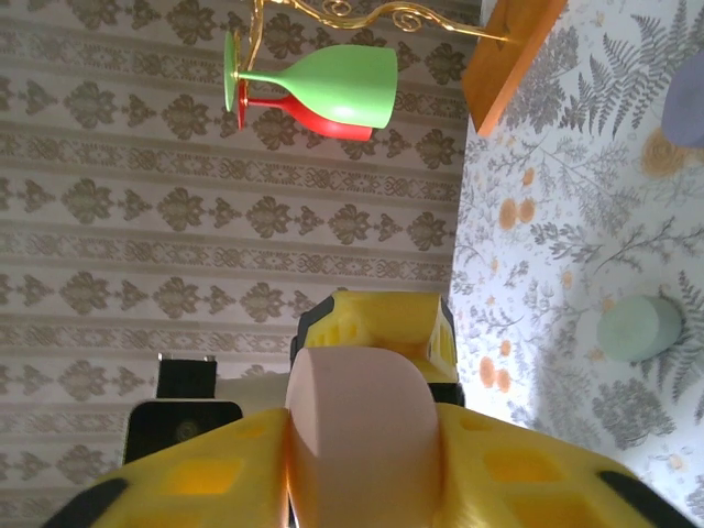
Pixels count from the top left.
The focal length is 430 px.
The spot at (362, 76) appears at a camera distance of 0.425 m.
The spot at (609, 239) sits 0.366 m from the camera.
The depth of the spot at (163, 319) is 0.688 m.
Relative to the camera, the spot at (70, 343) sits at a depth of 0.666 m.
